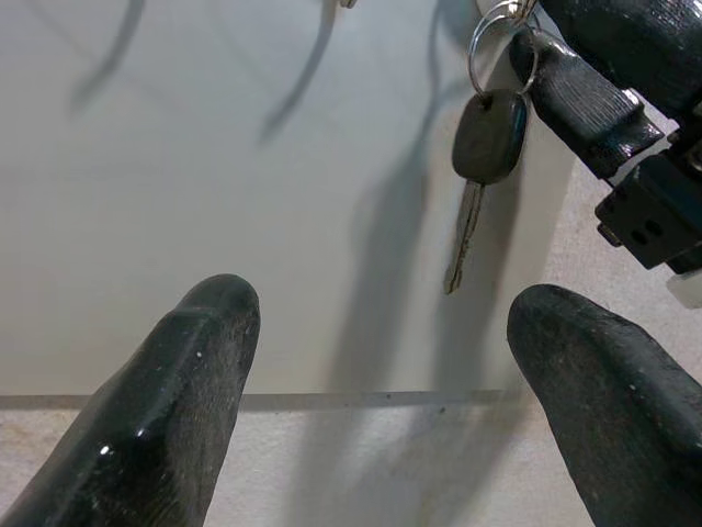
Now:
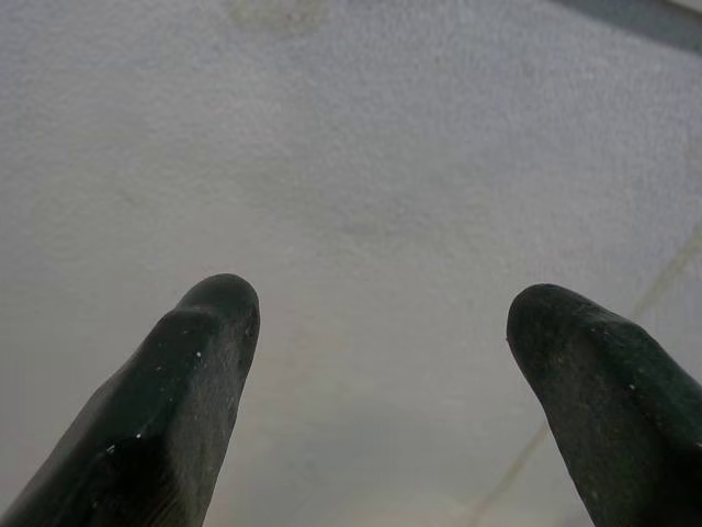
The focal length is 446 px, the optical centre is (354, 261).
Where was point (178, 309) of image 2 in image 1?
on the gripper
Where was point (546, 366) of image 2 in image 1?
on the gripper
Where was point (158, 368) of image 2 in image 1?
on the gripper
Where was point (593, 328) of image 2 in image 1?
on the gripper
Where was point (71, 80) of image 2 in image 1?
out of view
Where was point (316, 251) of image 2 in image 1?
out of view
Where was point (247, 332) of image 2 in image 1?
on the gripper
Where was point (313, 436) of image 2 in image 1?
out of view
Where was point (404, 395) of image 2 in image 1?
out of view
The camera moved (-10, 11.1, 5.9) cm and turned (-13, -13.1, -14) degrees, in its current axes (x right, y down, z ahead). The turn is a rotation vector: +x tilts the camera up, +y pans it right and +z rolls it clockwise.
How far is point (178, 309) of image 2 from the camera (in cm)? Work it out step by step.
In image 1: it moves with the camera, so can't triangulate
Estimated depth ≈ 8.0 cm
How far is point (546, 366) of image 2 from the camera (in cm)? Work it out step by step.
In image 1: it moves with the camera, so can't triangulate
Estimated depth ≈ 8.8 cm
